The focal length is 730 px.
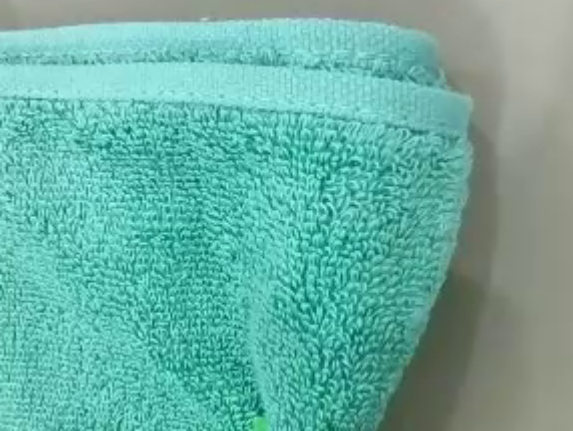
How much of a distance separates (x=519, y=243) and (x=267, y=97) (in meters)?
0.058

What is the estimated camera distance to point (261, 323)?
5.06 inches

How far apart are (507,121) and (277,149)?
0.047 meters

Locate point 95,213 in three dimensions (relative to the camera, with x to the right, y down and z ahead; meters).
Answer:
(-0.039, -0.001, 0.144)

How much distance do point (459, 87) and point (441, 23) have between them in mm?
13

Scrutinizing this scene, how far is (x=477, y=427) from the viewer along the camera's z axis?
0.150 m

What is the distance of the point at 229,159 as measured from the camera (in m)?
0.129

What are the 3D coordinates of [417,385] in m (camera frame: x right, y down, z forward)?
(0.029, 0.037, 0.153)

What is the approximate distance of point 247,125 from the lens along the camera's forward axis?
0.125 meters

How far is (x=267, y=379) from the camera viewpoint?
0.127 metres

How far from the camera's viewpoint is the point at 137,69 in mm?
135

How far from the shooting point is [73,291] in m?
0.149

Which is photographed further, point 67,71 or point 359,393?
point 67,71

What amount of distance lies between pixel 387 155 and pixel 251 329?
4.2cm

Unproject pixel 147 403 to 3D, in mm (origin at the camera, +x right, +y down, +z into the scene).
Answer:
(-30, 40, 149)

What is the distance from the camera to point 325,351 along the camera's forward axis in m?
0.119

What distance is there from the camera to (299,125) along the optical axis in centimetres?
12.0

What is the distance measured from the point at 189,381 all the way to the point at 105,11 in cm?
8.8

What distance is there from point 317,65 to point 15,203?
2.87 inches
